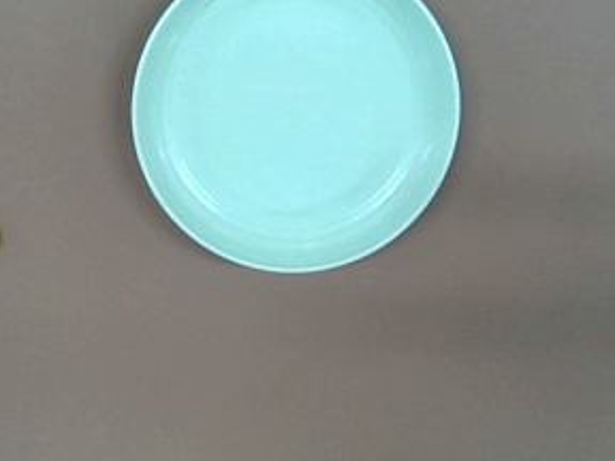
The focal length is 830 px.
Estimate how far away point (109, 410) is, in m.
0.584
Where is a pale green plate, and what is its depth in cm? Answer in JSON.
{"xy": [297, 109], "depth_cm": 51.8}
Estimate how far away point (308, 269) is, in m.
0.529
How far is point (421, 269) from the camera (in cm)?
55.4
